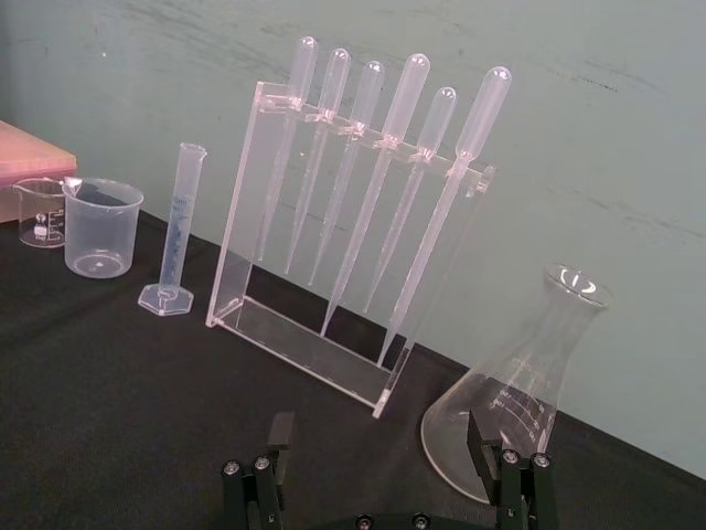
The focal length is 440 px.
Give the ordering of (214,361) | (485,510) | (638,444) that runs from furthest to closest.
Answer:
1. (638,444)
2. (214,361)
3. (485,510)

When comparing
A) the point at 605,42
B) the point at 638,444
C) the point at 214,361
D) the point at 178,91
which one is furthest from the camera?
the point at 178,91

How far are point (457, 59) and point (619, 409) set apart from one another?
535 mm

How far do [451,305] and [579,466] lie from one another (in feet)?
1.105

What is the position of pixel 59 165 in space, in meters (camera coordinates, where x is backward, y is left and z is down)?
(-0.401, 0.278, -0.100)

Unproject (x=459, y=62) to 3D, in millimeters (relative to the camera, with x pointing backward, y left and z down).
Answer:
(-557, -132, -270)

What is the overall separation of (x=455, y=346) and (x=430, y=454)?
1.307 feet

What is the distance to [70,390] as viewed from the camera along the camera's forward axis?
26.0 centimetres

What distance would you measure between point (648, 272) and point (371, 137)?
0.464 m

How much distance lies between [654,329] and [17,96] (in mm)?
1176

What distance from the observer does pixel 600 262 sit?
567 mm

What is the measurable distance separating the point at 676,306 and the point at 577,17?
0.376 m

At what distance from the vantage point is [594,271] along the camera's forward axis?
0.573 m

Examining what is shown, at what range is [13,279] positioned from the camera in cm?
32.5

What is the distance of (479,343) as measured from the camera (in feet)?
2.181

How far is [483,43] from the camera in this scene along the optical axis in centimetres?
54.0

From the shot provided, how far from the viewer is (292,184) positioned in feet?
2.308

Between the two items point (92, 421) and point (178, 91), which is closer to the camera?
point (92, 421)

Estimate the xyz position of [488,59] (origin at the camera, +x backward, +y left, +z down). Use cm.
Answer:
(-54.3, -16.5, -26.8)

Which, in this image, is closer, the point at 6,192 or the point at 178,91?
the point at 6,192

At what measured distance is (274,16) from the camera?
0.624 metres

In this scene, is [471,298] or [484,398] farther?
[471,298]

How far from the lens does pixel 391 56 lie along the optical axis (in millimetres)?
587
